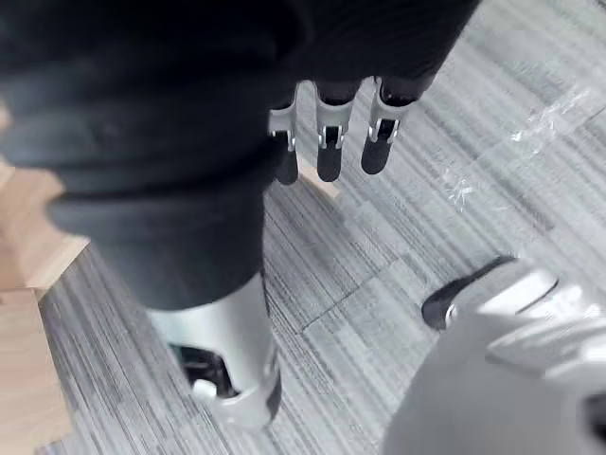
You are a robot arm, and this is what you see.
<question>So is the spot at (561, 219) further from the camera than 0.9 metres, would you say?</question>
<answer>nope</answer>
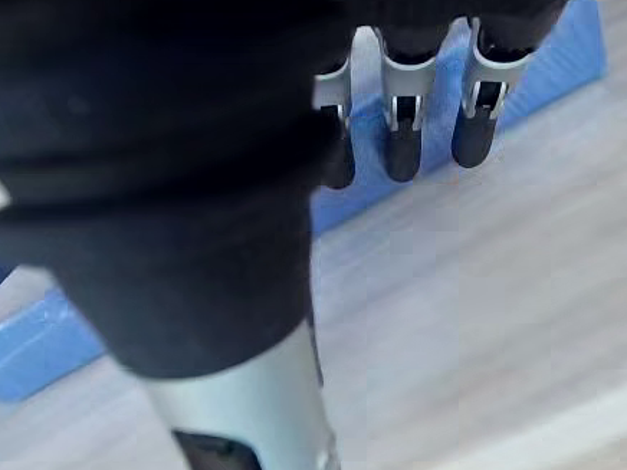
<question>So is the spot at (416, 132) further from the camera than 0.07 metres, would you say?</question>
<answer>yep</answer>
